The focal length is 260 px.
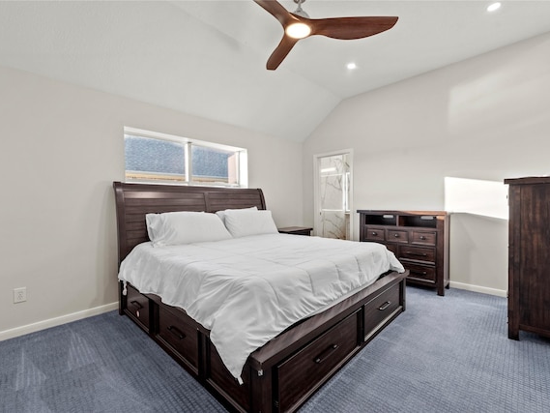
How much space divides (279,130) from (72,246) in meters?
3.35

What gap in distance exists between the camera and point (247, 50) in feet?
10.1

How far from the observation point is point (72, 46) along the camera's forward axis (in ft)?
7.72

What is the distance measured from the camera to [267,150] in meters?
4.53

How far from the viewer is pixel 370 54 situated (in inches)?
124

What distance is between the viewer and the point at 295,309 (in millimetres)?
1508

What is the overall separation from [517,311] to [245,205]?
3.20 m

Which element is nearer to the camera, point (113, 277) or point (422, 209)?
point (113, 277)

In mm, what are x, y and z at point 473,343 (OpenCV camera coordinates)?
(1558, 1077, 2018)

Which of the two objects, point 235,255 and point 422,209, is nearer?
point 235,255

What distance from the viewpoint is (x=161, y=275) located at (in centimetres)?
205

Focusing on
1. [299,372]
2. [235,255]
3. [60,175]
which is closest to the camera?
[299,372]

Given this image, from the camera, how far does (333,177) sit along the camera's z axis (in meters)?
4.75

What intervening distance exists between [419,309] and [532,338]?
2.77 ft

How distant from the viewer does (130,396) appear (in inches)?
61.7

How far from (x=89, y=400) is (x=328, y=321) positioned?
146 centimetres

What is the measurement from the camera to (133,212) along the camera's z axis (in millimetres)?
2899

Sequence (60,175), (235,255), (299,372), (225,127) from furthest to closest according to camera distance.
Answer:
1. (225,127)
2. (60,175)
3. (235,255)
4. (299,372)

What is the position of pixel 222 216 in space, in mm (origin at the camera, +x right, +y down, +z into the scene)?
(-682, 126, 3451)

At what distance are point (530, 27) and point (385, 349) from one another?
348 centimetres

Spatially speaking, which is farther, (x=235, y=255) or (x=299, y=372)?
(x=235, y=255)

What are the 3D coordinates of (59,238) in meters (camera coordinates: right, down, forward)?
(-2.06, 0.31, 2.55)

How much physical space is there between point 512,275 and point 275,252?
6.27 feet
